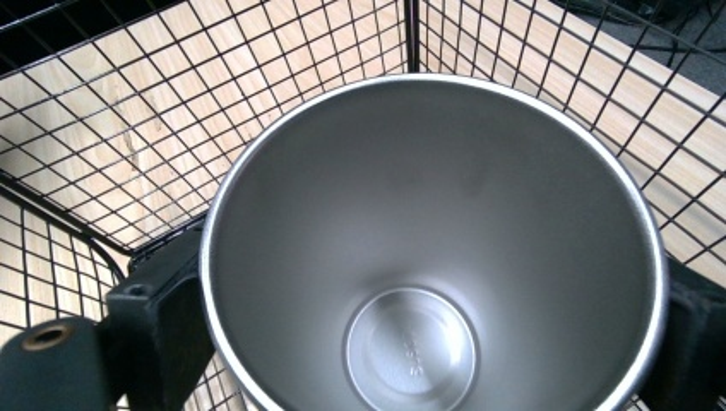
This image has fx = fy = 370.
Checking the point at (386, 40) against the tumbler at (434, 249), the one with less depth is the tumbler at (434, 249).
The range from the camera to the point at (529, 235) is 8.9 cm.
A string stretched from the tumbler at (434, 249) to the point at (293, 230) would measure 4.9 cm.
